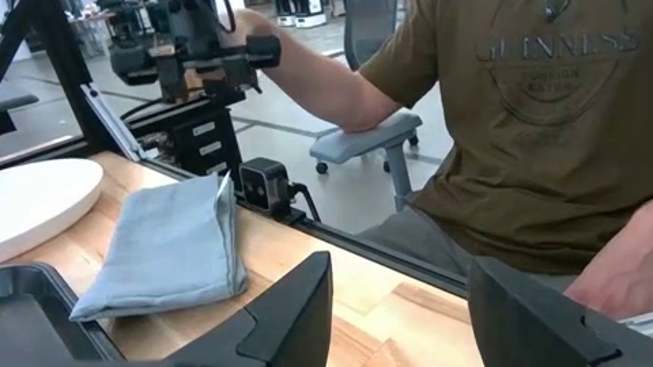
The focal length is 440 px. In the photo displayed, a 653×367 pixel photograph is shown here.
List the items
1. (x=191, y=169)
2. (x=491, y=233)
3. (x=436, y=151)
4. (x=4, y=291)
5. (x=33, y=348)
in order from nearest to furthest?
(x=33, y=348) < (x=4, y=291) < (x=491, y=233) < (x=191, y=169) < (x=436, y=151)

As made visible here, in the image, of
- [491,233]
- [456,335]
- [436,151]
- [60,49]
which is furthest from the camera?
[436,151]

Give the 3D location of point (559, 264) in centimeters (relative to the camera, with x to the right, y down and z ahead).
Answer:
(26.7, 9.2, 48.1)

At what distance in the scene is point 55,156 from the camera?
708 millimetres

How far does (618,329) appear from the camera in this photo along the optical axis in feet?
0.207

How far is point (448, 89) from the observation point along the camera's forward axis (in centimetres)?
54.4

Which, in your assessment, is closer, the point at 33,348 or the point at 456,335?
the point at 456,335

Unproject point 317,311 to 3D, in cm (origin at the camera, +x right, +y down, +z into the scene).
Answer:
(-0.2, 2.5, 8.6)

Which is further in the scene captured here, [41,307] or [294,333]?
[41,307]

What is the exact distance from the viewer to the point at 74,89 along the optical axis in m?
0.690

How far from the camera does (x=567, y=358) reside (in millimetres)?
60

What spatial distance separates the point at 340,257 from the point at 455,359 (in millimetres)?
133

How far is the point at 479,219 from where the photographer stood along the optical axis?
52.0 centimetres

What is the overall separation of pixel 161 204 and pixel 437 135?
2341mm

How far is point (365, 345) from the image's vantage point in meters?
0.272

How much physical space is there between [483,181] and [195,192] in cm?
33.2

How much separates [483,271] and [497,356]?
0.017 meters

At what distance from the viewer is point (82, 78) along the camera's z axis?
69.3cm

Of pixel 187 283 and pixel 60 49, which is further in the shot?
pixel 60 49

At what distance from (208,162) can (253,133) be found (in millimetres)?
2296

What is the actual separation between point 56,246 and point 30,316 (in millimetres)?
127

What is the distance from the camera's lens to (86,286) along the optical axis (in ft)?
1.301

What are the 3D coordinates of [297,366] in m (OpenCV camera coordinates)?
(-0.005, 0.030, 0.072)
